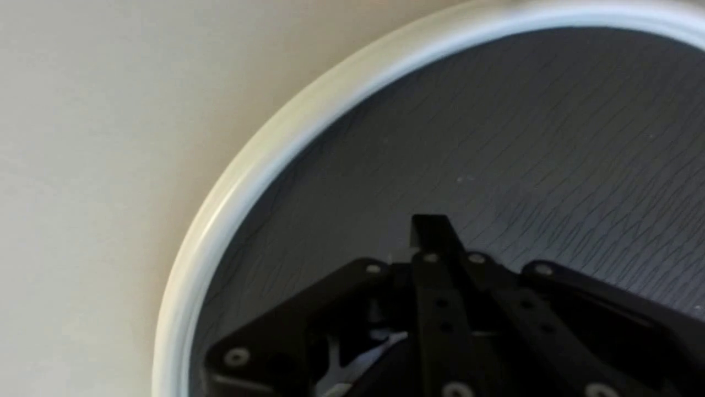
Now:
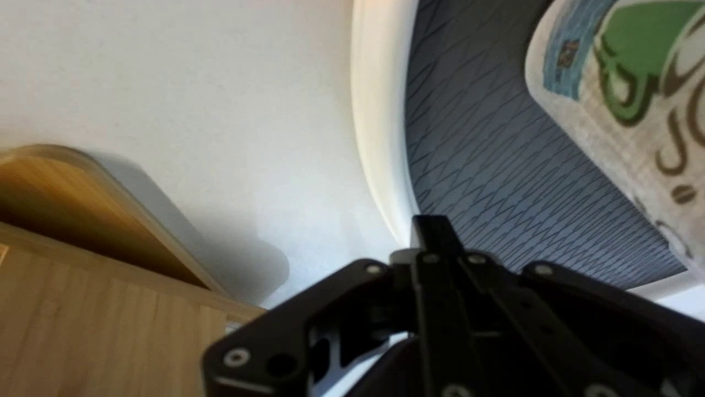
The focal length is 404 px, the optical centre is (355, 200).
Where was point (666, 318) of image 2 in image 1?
on the gripper
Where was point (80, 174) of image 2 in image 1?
out of view
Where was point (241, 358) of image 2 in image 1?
on the gripper
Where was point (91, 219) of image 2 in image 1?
out of view
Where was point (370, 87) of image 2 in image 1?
out of view
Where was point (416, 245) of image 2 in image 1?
on the gripper
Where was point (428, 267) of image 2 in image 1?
on the gripper
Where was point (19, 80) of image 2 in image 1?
out of view
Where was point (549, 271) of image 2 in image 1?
on the gripper
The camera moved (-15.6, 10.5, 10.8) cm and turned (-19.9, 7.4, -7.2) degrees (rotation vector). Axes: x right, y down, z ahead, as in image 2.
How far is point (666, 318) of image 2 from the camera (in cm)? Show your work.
In image 1: it moves with the camera, so can't triangulate
Depth by eye ≈ 9.9 cm
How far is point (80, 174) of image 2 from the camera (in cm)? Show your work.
In image 1: out of view, so can't triangulate
Depth by eye ≈ 16.5 cm
